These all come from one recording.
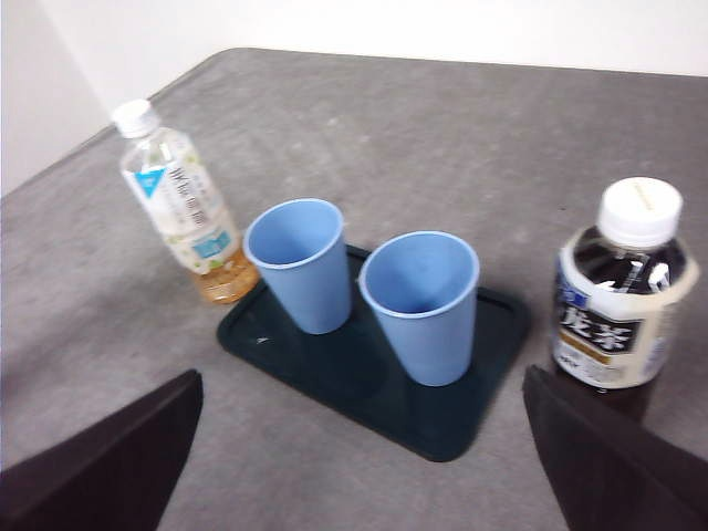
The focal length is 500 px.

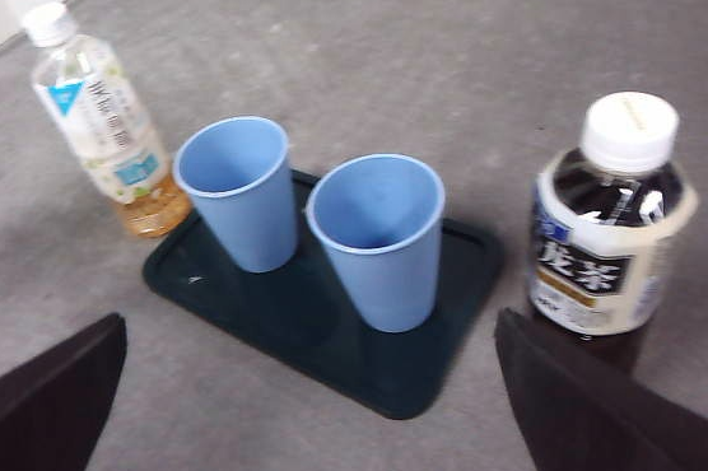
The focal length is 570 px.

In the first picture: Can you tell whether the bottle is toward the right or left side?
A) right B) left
B)
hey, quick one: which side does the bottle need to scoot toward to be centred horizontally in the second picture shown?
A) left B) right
B)
